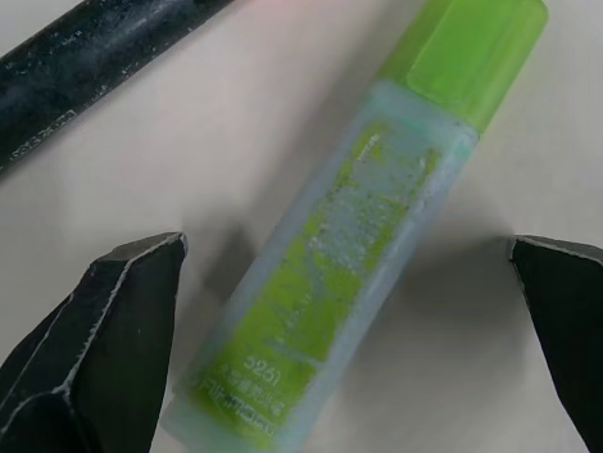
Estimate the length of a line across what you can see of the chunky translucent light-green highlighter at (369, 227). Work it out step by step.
True span ≈ 2.3 cm
Edges: (303, 189), (412, 253)
Span in pixels = √((412 − 303)² + (253 − 189)²) = 126 px
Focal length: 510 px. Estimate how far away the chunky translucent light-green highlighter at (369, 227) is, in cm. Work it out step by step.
Distance from the camera = focal length × true span / span in pixels = 510 × 2.3 / 126 = 9.3 cm
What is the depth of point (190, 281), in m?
0.105
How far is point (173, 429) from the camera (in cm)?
8.4
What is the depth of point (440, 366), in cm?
9.7
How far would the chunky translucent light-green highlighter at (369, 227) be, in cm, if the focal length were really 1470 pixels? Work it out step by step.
Distance from the camera = focal length × true span / span in pixels = 1470 × 2.3 / 126 = 26.8 cm
